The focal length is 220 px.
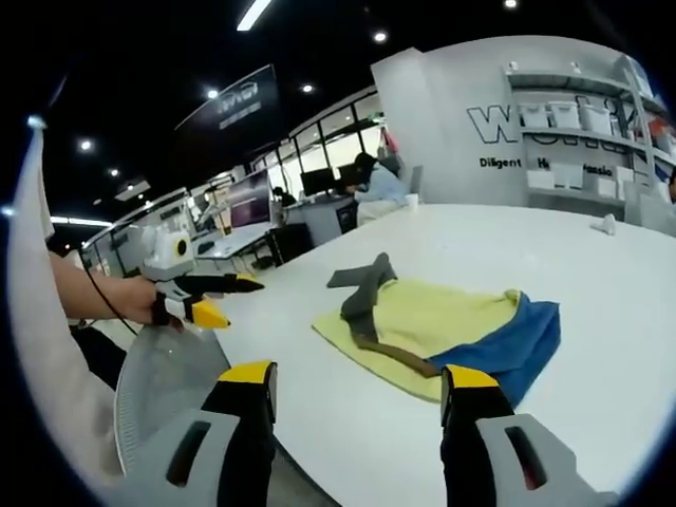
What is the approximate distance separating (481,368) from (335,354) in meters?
0.22

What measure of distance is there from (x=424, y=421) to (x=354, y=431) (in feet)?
0.26

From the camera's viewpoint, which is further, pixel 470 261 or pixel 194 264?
pixel 470 261

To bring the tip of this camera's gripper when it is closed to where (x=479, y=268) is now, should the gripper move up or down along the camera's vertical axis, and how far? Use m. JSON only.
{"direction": "up", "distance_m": 0.044}

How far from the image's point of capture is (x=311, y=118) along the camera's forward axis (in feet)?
13.75

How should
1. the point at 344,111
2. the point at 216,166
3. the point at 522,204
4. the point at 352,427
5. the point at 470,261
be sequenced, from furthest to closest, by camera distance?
the point at 344,111, the point at 522,204, the point at 216,166, the point at 470,261, the point at 352,427

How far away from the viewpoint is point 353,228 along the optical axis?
2.54 m

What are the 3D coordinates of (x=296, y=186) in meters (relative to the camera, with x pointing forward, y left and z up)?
(5.252, 1.341, 1.940)

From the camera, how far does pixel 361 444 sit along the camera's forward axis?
18.6 cm

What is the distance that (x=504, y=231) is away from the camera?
1.998 feet

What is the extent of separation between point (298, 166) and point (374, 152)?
2.36 m

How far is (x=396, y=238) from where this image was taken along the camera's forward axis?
0.77 metres

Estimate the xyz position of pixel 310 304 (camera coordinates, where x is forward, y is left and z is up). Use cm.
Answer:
(49.5, 9.0, -9.2)

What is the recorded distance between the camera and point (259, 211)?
84.2 centimetres

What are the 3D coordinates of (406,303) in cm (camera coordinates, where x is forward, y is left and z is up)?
(40.4, -10.4, -7.4)

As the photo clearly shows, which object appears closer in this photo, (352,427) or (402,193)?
(352,427)

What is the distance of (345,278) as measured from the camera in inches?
22.52

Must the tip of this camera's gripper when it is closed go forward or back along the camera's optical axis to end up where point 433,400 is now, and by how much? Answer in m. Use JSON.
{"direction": "forward", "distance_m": 0.087}

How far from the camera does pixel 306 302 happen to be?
50.6 centimetres

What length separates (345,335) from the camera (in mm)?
368

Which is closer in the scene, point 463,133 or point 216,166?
point 216,166

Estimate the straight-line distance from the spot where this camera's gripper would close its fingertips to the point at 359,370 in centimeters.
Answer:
19.2

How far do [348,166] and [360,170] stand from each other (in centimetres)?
183.2

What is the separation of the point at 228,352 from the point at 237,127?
2.547 ft

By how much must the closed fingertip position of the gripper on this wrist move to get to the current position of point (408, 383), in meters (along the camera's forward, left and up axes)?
(0.121, -0.062, -0.096)

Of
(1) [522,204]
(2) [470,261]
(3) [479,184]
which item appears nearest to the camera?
(2) [470,261]

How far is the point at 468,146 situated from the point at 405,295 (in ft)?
8.48
